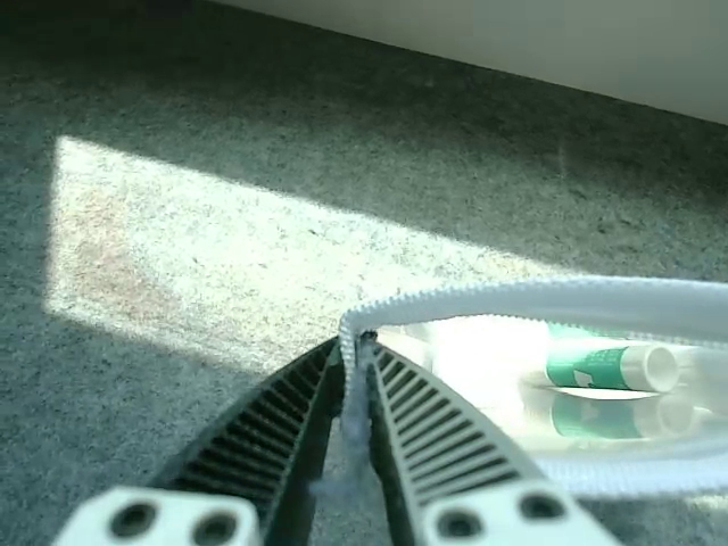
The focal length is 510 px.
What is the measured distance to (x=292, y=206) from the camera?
33.8 centimetres

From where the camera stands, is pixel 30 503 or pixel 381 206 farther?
pixel 381 206

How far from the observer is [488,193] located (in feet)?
1.171

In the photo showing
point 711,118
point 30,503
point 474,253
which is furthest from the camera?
point 711,118

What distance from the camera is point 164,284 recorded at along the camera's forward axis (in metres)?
0.304

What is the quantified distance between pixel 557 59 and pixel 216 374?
0.349 meters

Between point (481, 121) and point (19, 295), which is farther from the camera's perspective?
point (481, 121)

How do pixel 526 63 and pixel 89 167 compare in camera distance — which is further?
pixel 526 63

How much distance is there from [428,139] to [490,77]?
84 mm

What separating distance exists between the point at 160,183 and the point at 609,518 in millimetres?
330

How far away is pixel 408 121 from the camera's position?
38.1cm

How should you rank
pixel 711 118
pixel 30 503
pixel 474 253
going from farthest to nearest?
1. pixel 711 118
2. pixel 474 253
3. pixel 30 503

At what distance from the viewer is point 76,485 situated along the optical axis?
0.250m

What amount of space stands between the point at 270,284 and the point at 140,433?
0.106m

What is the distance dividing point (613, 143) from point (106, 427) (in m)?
0.386

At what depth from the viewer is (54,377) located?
0.274 metres

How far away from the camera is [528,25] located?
1.290ft

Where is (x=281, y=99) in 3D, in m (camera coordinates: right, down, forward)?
(-0.065, -0.139, 0.380)

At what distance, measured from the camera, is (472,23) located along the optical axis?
0.404m

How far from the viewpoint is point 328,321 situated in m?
0.303

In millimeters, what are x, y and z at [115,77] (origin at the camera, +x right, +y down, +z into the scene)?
(-185, -152, 375)

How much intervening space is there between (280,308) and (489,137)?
0.203m

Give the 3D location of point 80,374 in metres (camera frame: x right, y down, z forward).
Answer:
(-0.154, 0.047, 0.275)
